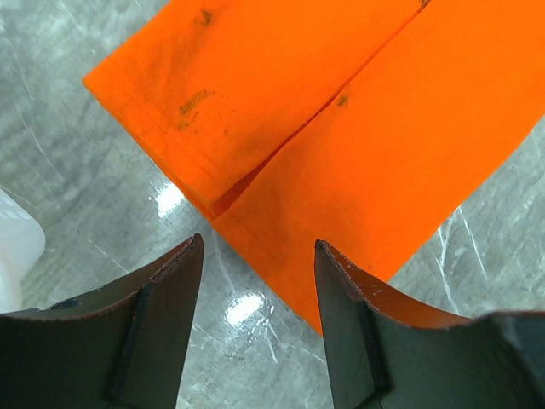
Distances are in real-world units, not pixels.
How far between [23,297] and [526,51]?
0.359 meters

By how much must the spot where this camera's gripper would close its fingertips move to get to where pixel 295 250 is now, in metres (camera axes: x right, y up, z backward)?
(0.021, -0.010, -0.066)

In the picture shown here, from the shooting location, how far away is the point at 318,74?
0.204 m

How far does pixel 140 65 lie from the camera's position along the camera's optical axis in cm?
19.2

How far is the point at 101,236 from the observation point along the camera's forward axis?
0.671 ft

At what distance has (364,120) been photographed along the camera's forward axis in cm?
21.0

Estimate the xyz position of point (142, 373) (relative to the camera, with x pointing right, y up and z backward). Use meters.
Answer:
(-0.032, -0.042, -0.082)

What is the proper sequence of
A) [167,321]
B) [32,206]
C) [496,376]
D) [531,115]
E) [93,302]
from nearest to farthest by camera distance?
1. [496,376]
2. [93,302]
3. [167,321]
4. [32,206]
5. [531,115]

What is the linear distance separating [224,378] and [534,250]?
0.240 m

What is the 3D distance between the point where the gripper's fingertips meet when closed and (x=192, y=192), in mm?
74

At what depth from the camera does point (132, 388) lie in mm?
77

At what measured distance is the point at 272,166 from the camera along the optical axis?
0.207m

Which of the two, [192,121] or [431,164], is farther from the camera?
[431,164]

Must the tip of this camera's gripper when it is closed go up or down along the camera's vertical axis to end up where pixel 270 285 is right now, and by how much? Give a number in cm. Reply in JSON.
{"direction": "down", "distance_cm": 3.4}

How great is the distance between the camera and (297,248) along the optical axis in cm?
21.6

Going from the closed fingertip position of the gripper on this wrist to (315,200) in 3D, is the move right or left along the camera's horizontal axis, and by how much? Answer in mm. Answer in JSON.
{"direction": "right", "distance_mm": 34}

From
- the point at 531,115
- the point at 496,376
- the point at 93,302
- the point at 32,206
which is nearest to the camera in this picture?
the point at 496,376

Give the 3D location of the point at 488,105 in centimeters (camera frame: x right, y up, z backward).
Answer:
(14.4, 6.7, -21.9)

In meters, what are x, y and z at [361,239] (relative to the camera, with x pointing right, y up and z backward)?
(0.059, -0.021, -0.220)

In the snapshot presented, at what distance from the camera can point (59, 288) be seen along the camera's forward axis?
0.205m

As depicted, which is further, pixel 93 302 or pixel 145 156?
pixel 145 156

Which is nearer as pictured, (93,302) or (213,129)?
(93,302)

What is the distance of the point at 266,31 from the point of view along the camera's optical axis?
0.198 meters

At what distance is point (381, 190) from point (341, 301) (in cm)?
13.9

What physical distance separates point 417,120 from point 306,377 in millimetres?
189

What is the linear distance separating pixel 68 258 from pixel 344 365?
18.5 centimetres

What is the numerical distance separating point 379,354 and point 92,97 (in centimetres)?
20.5
